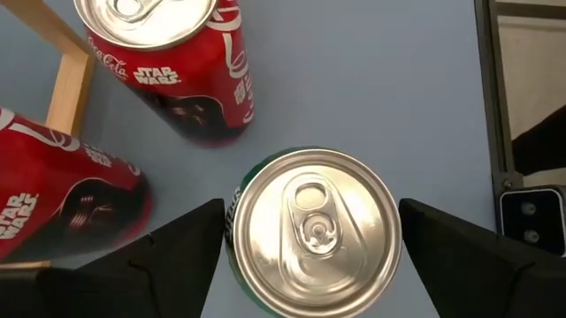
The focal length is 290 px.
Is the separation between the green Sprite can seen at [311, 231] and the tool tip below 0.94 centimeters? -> no
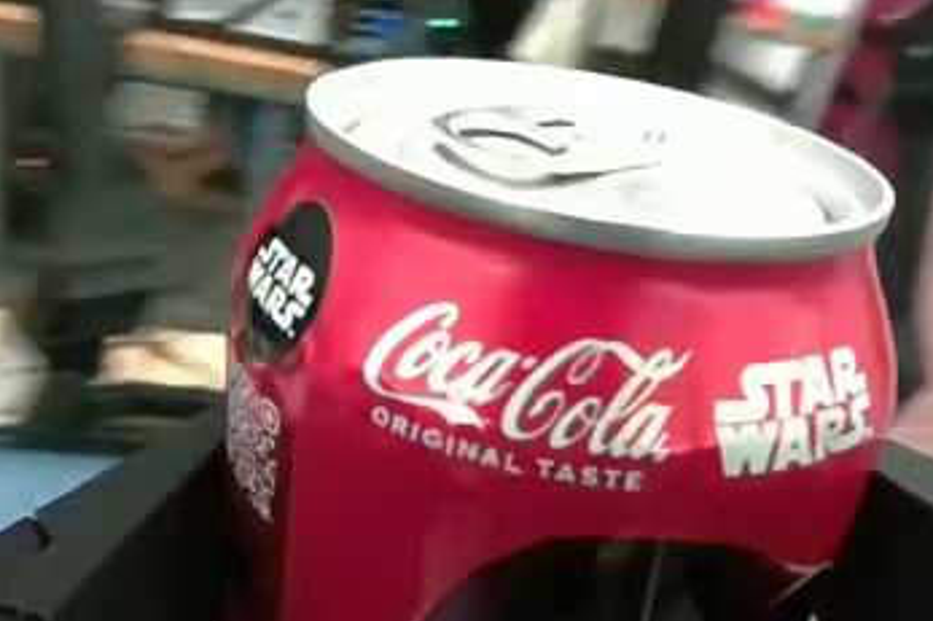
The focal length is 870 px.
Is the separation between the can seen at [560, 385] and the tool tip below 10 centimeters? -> yes
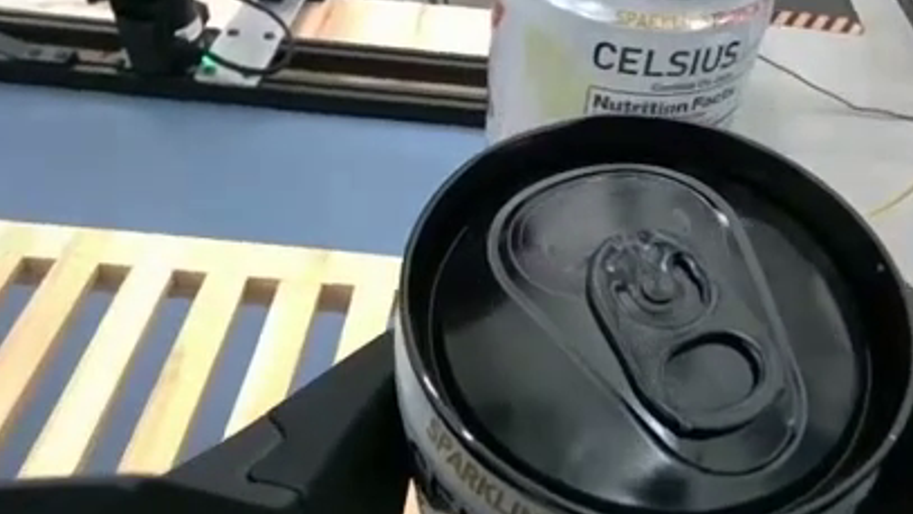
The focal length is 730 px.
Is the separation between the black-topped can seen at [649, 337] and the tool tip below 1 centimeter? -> no
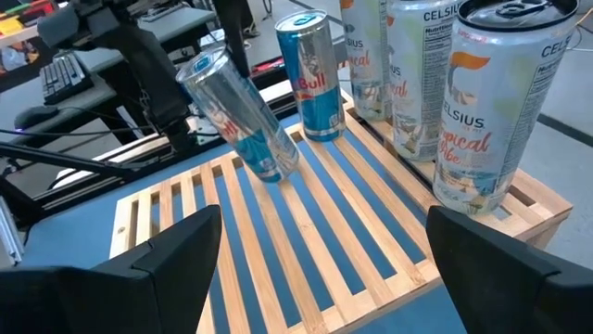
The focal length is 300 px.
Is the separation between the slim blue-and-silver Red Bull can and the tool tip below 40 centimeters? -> yes
